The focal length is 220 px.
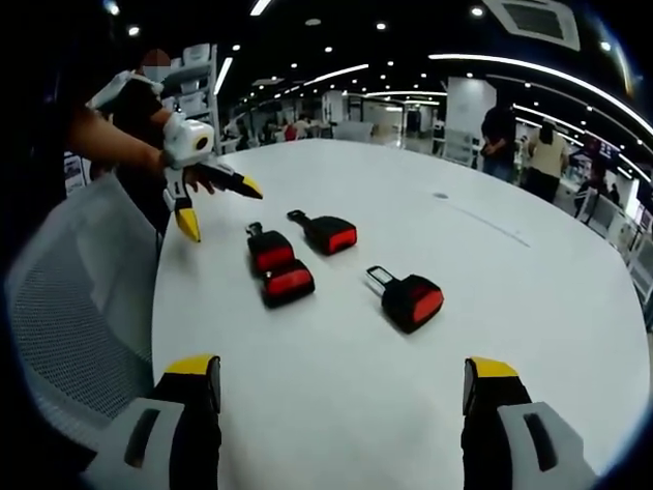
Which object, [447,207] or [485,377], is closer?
[485,377]

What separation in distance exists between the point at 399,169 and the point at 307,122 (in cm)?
526.8

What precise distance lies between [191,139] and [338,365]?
13.44 inches

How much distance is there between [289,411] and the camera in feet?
0.42

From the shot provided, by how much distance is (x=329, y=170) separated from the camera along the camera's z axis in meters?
0.70

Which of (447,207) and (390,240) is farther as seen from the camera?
(447,207)

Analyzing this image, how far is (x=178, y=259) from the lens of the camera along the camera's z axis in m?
0.30

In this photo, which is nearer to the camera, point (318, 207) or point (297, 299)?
point (297, 299)

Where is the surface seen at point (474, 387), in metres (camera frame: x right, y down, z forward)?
(0.063, 0.061, 0.063)

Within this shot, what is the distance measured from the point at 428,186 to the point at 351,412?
573 millimetres

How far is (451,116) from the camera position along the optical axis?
154.36 inches

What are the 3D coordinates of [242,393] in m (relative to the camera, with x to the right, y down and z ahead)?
(-0.069, 0.119, 0.139)

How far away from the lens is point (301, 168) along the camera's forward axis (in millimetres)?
740

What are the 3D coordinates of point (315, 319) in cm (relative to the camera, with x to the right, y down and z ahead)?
(-1.1, 7.2, 20.5)

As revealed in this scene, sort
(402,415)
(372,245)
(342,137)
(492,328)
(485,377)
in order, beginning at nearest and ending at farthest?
(485,377), (402,415), (492,328), (372,245), (342,137)

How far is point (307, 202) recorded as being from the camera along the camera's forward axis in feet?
1.50

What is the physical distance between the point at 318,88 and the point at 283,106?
120.1 centimetres

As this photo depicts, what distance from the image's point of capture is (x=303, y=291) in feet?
0.75

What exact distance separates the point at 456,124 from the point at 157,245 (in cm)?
562.1

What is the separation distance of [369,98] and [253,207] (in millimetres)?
6421

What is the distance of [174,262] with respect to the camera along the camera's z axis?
295mm

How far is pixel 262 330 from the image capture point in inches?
7.64

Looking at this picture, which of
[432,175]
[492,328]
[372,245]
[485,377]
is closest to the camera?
[485,377]
